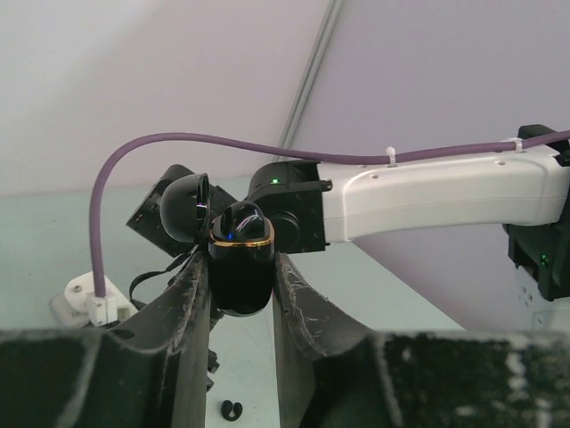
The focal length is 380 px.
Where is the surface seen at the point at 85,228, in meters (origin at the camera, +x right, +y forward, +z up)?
(-0.345, 0.635, -0.026)

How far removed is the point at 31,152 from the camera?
629 millimetres

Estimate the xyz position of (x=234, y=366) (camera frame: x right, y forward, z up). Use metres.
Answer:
(-0.069, 0.513, -0.206)

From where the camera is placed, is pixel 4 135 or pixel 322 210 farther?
pixel 4 135

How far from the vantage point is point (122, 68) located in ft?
2.167

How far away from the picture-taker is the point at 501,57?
28.68 inches

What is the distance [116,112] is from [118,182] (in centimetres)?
15.6

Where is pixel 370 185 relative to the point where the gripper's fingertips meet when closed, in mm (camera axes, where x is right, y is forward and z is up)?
(78, 145, 39)

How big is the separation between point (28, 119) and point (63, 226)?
0.185 metres

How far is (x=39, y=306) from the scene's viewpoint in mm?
476

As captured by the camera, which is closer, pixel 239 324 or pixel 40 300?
pixel 40 300

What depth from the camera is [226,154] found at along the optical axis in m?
0.964

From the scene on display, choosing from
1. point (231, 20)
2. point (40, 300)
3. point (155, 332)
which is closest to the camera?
point (155, 332)

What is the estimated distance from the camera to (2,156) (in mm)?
600

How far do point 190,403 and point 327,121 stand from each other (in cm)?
96.2

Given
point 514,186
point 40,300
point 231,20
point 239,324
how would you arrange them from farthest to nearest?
point 231,20
point 239,324
point 40,300
point 514,186

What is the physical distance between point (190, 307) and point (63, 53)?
2.151ft

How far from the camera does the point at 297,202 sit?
0.290 metres

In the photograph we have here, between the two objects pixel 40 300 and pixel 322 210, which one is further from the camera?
pixel 40 300

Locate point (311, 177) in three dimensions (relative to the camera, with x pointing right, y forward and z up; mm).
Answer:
(21, 321, 30)

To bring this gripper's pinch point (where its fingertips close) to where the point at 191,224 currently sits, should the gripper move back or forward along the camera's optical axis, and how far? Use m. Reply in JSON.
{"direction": "back", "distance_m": 0.030}

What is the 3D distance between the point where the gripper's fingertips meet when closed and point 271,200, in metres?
0.144

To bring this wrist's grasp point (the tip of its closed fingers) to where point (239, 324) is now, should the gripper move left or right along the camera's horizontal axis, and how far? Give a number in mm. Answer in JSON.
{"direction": "left", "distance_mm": 56}

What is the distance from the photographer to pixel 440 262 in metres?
0.858

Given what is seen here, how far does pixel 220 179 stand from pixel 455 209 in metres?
0.734

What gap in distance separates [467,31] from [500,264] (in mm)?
453

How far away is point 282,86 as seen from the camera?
3.160 ft
